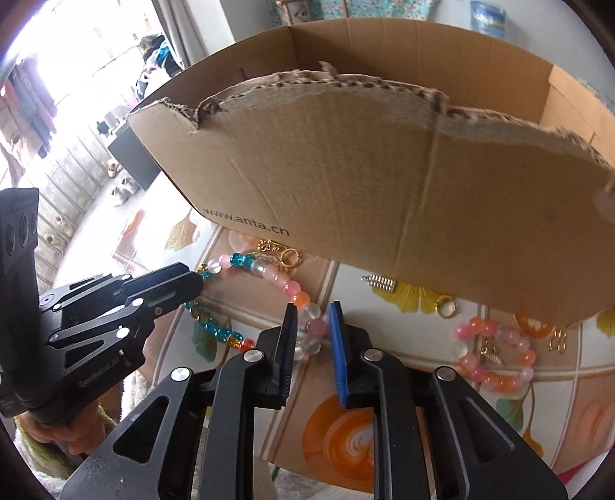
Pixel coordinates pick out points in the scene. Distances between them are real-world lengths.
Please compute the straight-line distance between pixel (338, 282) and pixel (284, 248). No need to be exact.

2 inches

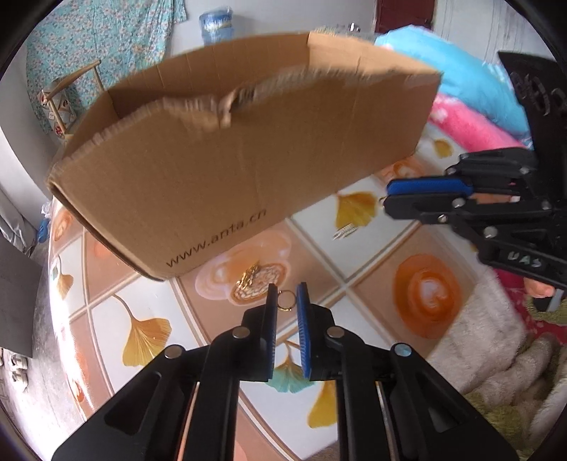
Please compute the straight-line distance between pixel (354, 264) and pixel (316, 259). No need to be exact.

1 inch

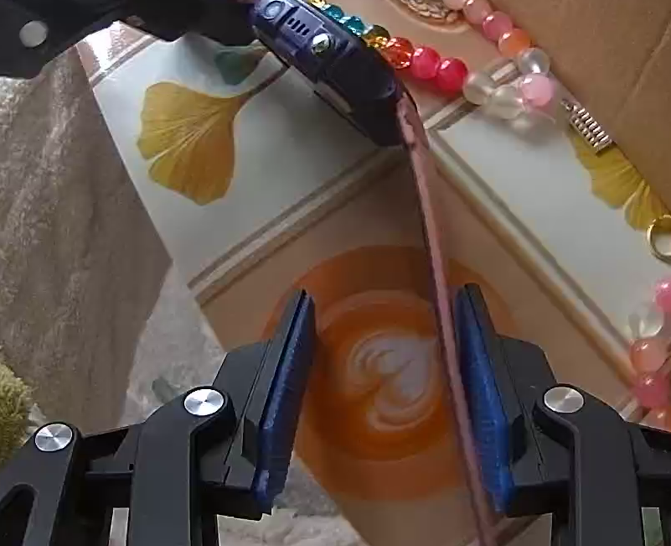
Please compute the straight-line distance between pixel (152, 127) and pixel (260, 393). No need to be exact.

5 inches

